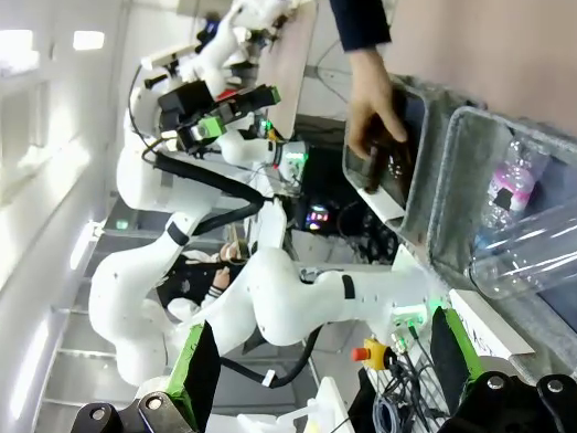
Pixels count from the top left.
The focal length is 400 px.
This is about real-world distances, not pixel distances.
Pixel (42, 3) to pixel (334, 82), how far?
Approximately 6.8 feet
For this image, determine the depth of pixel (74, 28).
Approximately 8.8 feet
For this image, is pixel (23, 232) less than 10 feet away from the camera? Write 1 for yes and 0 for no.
1
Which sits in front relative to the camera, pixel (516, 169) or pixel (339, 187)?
Pixel (516, 169)
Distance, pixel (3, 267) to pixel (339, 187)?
Approximately 6.8 feet
